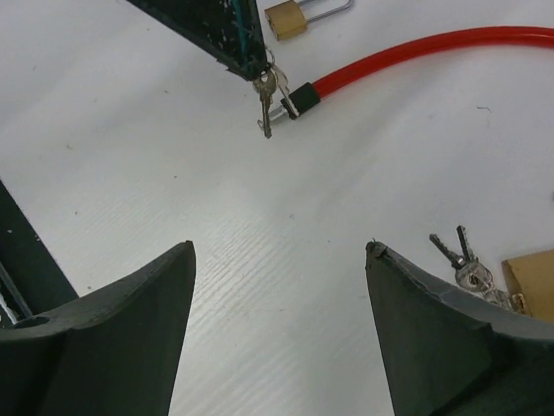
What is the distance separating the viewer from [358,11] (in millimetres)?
312

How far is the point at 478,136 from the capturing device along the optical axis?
0.268 metres

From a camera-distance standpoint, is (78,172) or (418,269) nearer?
(418,269)

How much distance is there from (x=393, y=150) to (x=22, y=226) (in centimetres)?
29.0

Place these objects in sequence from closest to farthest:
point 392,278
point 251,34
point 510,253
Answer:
point 392,278
point 251,34
point 510,253

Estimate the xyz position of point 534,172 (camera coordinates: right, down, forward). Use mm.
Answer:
(175, -24, 256)

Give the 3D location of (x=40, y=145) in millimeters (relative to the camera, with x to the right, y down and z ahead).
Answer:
(-196, -52, 320)

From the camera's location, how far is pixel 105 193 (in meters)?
0.299

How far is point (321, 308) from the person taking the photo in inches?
9.93

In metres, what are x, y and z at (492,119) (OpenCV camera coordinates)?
(0.154, -0.063, 0.270)

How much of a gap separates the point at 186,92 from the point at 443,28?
0.689 ft

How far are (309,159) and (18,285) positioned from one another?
23.6cm

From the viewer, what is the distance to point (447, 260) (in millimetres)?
249

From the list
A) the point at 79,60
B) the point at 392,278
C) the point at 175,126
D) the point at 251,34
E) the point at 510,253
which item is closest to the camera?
the point at 392,278

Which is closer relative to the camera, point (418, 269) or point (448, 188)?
point (418, 269)

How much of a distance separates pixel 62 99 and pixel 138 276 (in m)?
0.288

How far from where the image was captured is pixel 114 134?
1.025ft

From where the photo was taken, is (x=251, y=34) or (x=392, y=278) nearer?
(x=392, y=278)

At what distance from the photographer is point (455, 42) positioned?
282 millimetres

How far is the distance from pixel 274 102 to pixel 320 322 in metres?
0.166

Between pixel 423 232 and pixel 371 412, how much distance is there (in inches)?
4.62

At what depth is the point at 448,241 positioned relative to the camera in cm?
25.2

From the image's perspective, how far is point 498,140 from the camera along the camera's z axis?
266 mm
